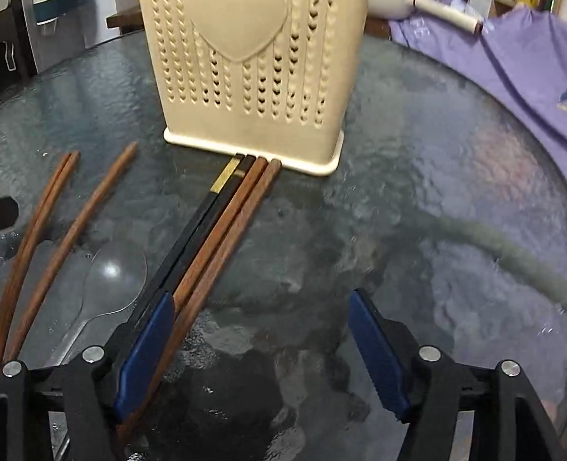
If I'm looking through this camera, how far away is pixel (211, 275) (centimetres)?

14cm

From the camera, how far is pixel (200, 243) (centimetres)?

16cm

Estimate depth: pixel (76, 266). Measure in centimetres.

14cm

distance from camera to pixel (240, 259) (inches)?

6in

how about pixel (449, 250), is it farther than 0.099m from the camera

Yes

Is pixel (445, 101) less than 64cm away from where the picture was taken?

Yes

